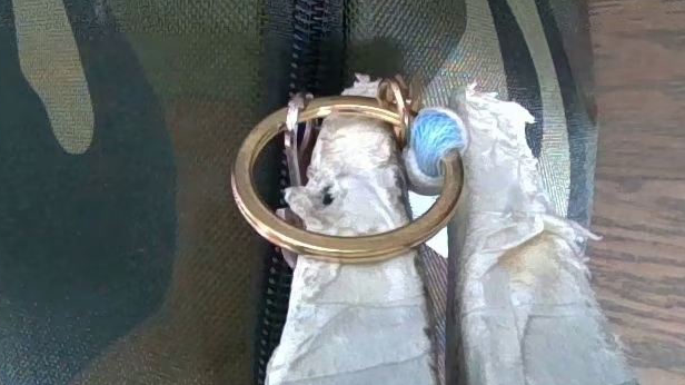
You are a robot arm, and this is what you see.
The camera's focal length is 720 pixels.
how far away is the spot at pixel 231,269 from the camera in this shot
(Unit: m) 0.144 metres.
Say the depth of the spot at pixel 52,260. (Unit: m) 0.173 metres.
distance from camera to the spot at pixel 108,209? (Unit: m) 0.161 metres.
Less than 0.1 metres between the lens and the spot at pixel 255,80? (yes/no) No.
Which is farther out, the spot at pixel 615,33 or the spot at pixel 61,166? The spot at pixel 615,33.
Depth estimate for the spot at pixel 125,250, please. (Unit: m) 0.158 metres.
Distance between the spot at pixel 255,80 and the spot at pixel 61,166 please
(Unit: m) 0.058 metres.
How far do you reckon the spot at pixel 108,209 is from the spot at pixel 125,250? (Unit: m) 0.010 metres.
